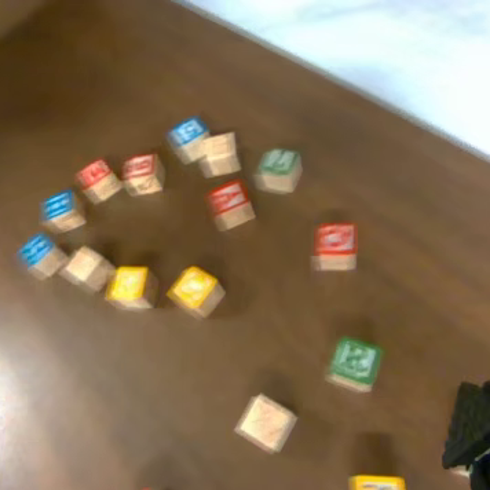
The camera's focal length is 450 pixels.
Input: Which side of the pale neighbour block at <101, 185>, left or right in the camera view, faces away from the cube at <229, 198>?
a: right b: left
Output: b: left
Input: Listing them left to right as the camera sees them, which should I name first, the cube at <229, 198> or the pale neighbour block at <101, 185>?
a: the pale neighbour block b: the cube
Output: a: the pale neighbour block
